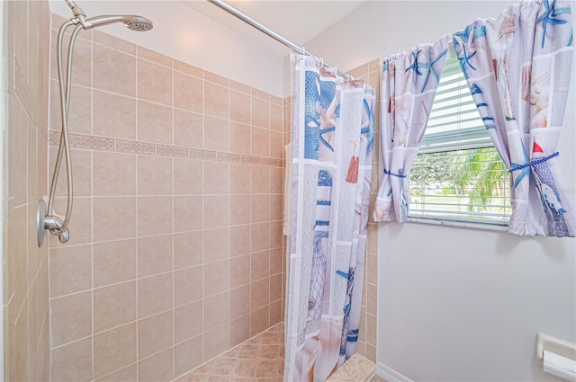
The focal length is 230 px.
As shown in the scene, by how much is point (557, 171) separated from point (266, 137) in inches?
66.8

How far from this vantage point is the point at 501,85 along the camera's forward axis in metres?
0.97

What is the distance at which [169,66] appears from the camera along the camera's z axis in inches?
57.1

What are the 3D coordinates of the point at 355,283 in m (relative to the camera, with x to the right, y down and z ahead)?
(0.45, 0.61, 1.50)

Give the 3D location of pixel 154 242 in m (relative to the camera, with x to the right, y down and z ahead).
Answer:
(-0.82, 0.31, 1.40)

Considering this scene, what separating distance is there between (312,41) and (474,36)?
1.21m

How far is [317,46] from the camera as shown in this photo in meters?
1.88

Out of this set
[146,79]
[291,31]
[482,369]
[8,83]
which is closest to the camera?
[8,83]

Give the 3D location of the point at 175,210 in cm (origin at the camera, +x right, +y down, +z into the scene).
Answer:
(-73, 13, 148)

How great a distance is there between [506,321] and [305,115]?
1.33 m

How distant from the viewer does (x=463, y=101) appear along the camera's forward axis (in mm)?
1186

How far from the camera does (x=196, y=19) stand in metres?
1.58

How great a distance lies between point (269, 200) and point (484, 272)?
57.9 inches

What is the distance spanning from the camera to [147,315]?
4.52 ft

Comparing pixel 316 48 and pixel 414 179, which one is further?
pixel 316 48

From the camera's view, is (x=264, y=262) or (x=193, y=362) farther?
(x=264, y=262)

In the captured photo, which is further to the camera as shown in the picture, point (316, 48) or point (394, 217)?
point (316, 48)

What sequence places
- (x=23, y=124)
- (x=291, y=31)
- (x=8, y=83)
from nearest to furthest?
(x=8, y=83) → (x=23, y=124) → (x=291, y=31)

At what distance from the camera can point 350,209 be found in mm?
1328

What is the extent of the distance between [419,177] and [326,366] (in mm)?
1233

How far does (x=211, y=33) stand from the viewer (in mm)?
1653

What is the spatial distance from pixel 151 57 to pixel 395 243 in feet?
6.15

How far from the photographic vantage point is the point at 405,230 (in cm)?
137
